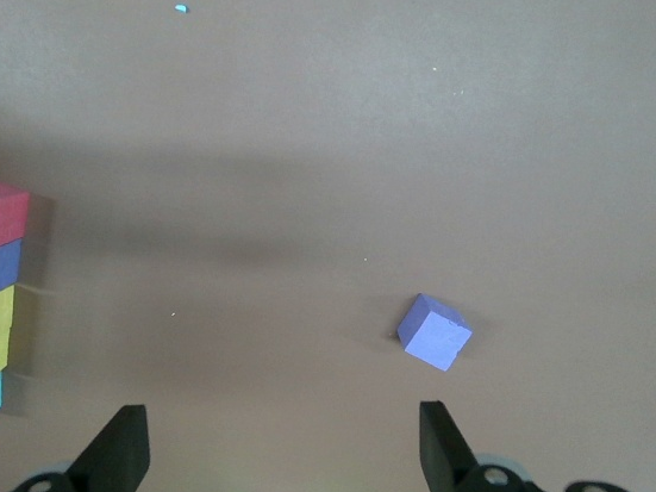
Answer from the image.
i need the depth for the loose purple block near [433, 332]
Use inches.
21.3
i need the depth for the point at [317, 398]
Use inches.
24.7
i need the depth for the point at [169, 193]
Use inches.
21.7
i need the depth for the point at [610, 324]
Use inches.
23.5
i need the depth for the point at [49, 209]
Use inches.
22.0
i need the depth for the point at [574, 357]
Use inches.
24.0
